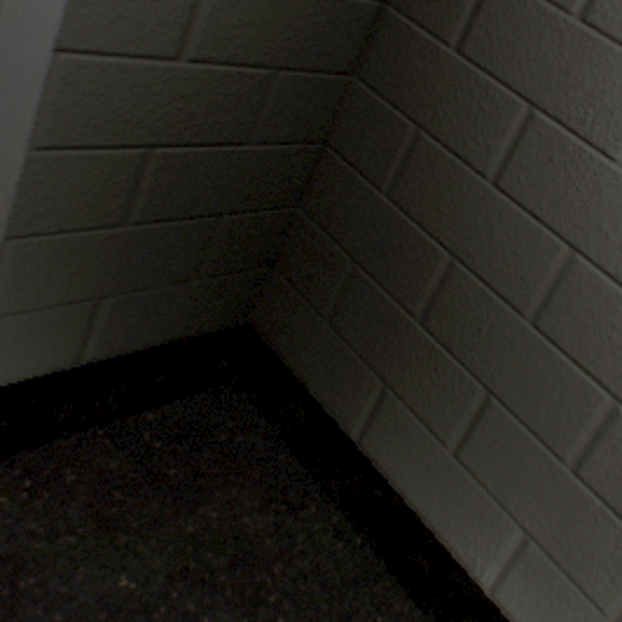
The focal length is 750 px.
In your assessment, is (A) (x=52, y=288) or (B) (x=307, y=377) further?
(B) (x=307, y=377)

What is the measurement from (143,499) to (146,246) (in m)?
0.44

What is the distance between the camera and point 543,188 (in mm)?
1236

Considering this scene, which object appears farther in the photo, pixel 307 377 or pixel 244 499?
pixel 307 377

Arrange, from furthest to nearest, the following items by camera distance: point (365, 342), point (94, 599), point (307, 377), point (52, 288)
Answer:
point (307, 377) > point (365, 342) > point (52, 288) > point (94, 599)

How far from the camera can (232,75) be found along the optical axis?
1.33 metres

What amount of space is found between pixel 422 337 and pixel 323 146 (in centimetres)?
46

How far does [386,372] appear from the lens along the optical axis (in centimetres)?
160

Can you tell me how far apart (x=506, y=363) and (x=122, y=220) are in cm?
73

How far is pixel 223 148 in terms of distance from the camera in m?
1.45

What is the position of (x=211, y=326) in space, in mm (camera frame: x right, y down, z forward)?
(-206, 19, 1818)

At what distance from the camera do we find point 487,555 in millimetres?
1490

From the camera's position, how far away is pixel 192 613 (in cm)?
133

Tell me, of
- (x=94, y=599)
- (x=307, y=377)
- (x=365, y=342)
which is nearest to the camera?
(x=94, y=599)

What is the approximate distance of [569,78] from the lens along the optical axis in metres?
1.15

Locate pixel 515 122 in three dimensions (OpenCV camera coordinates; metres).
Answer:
(0.36, -0.33, 1.25)

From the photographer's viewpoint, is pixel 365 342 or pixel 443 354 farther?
pixel 365 342

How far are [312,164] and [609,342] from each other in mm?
751

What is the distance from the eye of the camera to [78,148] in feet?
4.15

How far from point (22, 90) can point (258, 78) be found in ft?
2.41

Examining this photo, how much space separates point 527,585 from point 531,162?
0.78 metres

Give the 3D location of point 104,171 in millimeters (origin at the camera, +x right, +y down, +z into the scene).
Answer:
(-331, -242, 1329)

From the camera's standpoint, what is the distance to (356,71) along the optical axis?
1505 millimetres
